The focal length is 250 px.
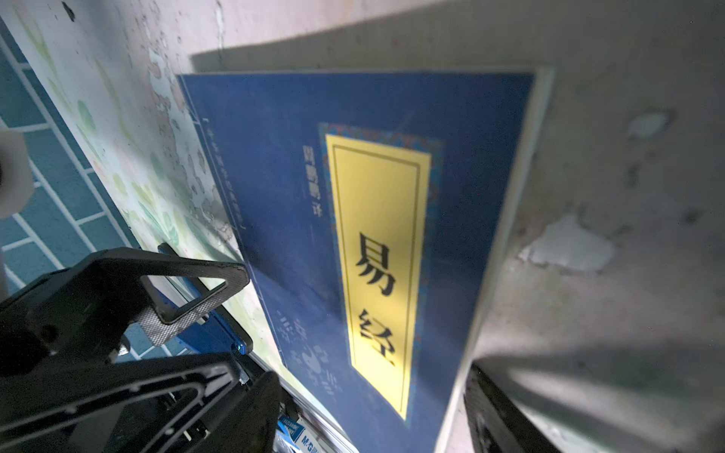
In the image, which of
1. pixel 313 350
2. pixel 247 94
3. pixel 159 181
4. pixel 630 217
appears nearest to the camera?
pixel 630 217

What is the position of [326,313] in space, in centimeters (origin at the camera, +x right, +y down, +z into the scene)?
(-1.8, 3.1, 10.9)

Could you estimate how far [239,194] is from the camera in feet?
0.359

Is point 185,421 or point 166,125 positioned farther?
point 166,125

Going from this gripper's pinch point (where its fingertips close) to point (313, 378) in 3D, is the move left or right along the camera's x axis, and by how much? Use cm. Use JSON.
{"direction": "left", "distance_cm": 3.3}

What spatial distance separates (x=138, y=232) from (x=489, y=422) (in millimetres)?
474

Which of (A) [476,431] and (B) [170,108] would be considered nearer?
(A) [476,431]

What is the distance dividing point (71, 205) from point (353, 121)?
1.805 ft

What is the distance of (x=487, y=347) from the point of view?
0.275 ft

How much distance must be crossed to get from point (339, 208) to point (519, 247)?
4.8 centimetres

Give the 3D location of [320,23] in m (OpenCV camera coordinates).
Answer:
(-0.013, -0.053, 0.067)

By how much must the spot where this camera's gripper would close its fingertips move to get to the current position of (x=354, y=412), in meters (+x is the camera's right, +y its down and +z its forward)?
(-0.007, 0.040, 0.046)

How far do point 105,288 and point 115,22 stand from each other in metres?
0.128

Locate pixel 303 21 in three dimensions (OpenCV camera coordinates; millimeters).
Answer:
(-18, -55, 70)

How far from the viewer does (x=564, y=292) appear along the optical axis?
0.062 meters

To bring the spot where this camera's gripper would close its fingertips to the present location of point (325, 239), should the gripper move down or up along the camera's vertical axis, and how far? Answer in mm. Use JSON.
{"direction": "up", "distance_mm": 49}

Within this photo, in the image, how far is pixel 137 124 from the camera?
17.7 centimetres

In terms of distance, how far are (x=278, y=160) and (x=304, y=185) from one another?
0.013 metres

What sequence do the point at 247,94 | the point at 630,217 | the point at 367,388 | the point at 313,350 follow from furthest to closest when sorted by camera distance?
the point at 313,350
the point at 367,388
the point at 247,94
the point at 630,217

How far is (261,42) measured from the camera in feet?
0.267

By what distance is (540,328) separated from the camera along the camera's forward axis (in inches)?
2.74

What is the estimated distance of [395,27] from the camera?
0.190ft

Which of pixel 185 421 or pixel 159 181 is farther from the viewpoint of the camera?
pixel 159 181

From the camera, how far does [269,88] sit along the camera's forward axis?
7.5cm

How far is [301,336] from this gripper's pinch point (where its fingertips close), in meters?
0.057

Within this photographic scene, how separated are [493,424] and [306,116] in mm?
95

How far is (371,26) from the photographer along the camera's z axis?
6.0 cm
